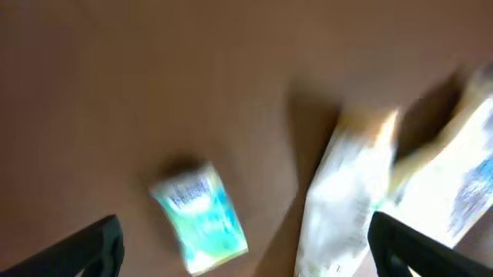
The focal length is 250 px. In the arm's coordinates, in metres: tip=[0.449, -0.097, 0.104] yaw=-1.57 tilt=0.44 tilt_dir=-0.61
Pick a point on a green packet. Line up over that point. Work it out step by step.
Green packet: at (190, 195)
Going straight down, the gripper lands at: (212, 171)
Gap right in the image ≈ -0.016 m
Gap up in the image ≈ -0.014 m
Image right, in the arm's axes = (cos(yaw), sin(yaw)) = (cos(-1.57), sin(-1.57)) = (0.001, -1.000)
Image up, in the arm's axes = (-sin(yaw), cos(yaw)) = (1.000, 0.001)
Move = gap right · image right + gap up · image up = -0.016 · (0.001, -1.000) + (-0.014) · (1.000, 0.001) = (-0.014, 0.016) m
Target = tip + move = (0.449, -0.097) + (-0.014, 0.016) = (0.435, -0.081) m
Length of the move = √((-0.014)² + 0.016²) = 0.021 m
Lined up before the move (within 0.02 m)? 0.021 ≥ 0.02, so no
